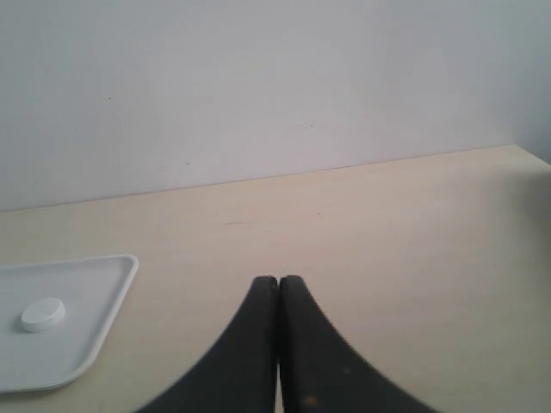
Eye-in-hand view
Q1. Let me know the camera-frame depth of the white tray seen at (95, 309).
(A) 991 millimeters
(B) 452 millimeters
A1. B

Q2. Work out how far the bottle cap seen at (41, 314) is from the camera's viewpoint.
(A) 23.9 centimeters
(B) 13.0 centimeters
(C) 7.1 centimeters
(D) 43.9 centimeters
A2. D

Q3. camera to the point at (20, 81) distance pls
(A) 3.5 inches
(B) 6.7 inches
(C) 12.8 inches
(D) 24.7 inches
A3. D

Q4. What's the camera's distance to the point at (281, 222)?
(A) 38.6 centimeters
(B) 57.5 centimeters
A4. B

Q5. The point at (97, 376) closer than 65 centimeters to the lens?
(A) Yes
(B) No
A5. A

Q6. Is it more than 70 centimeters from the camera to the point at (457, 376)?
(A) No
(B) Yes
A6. A

